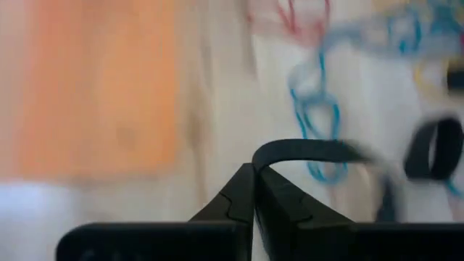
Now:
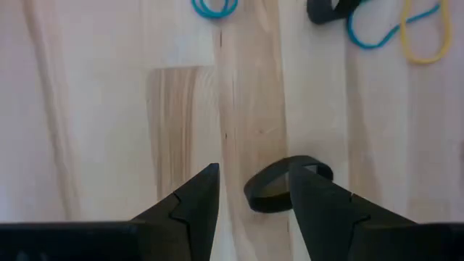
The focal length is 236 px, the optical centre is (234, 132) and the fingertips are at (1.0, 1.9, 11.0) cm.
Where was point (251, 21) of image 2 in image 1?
[358, 183]
